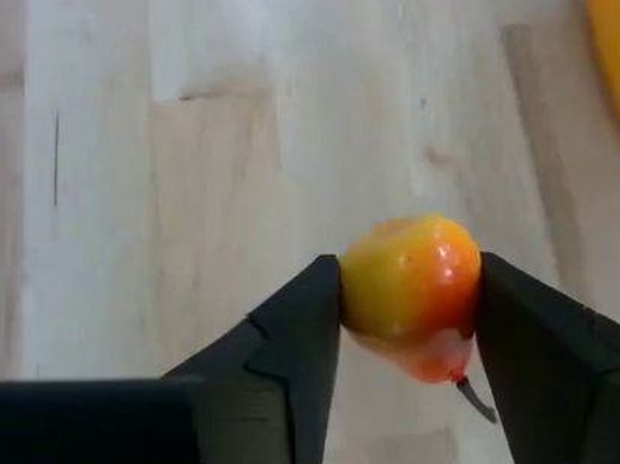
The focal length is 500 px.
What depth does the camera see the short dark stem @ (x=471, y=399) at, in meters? approx. 0.155 meters
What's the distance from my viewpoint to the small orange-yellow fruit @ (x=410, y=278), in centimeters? approx. 8.9 centimeters
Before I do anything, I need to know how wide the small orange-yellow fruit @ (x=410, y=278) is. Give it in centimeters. approx. 2.6 centimeters
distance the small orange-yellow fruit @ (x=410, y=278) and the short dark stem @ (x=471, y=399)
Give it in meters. approx. 0.086 meters
